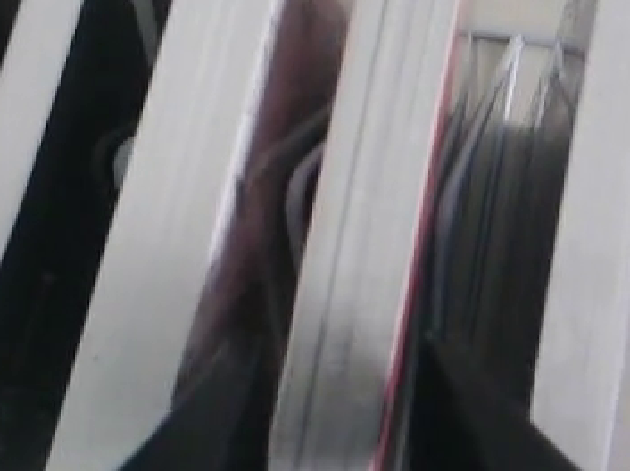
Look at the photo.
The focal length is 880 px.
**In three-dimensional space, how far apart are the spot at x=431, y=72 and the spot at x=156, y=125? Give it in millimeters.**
Roughly 45 millimeters

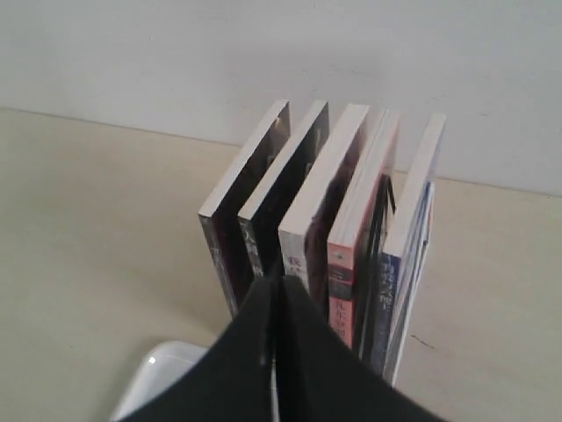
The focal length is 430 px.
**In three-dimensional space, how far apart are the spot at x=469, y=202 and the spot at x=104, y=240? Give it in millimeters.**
Roughly 478 millimeters

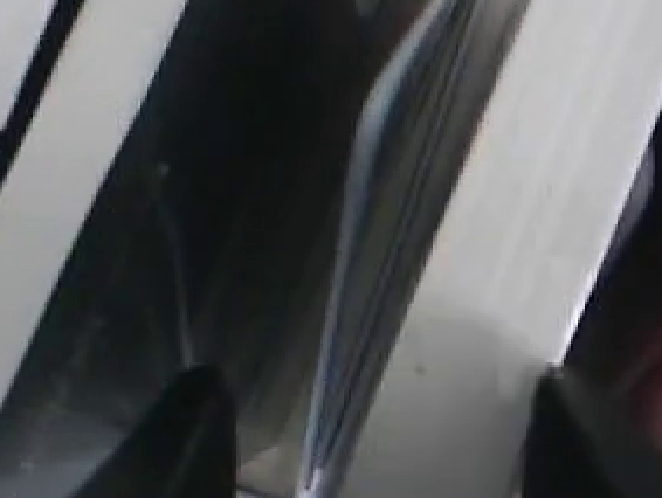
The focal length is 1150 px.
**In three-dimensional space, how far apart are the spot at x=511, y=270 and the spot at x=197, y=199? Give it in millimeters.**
Roughly 56 millimeters

